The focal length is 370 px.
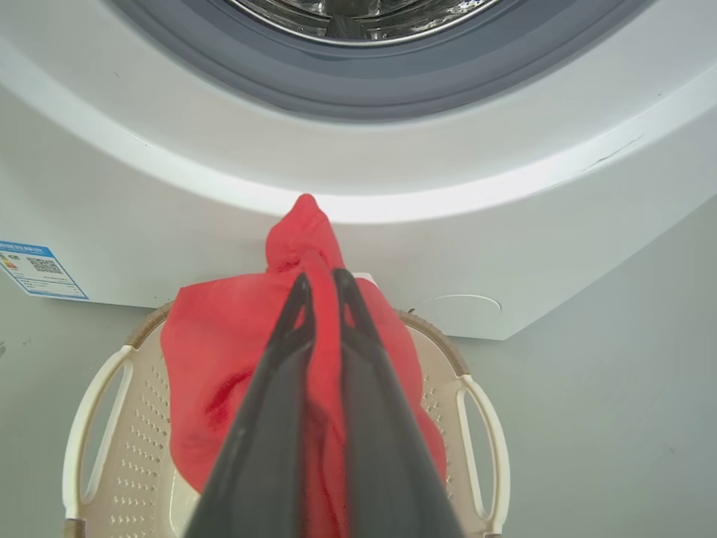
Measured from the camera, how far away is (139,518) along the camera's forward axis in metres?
0.312

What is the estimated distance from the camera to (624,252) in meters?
0.355

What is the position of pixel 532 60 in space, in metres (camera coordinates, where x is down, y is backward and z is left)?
(-0.124, -0.217, -0.103)

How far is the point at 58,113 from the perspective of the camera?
0.711 feet

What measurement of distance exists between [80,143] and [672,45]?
1.237ft

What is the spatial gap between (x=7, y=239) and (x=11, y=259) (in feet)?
0.142

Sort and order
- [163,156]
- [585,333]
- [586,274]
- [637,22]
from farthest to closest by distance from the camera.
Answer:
[585,333], [586,274], [163,156], [637,22]

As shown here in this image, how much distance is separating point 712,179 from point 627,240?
3.08 inches

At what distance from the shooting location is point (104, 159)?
24.3cm

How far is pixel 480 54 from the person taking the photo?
0.727 feet

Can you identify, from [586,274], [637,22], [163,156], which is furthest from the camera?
[586,274]

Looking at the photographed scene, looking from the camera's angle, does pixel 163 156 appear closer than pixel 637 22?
No

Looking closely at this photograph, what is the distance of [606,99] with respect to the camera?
0.241 meters

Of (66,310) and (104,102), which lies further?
(66,310)

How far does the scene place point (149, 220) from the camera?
0.981 feet

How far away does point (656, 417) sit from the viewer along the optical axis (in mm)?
548

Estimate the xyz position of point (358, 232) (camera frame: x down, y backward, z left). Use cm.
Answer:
(-3.1, -31.7, 0.1)

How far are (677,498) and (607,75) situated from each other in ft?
1.822

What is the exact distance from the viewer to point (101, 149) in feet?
0.776

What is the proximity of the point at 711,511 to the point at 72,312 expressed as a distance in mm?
868

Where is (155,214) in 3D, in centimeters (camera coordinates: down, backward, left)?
(-4.5, -29.1, 16.8)

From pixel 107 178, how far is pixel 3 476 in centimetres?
33.6

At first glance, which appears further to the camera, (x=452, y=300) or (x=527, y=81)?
(x=452, y=300)
